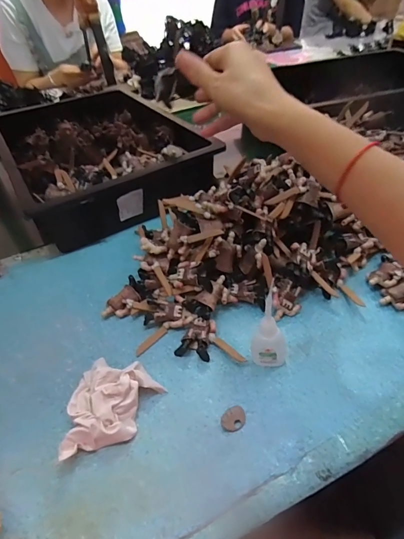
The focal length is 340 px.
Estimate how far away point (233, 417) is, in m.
0.316
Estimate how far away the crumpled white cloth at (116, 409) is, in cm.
32.5
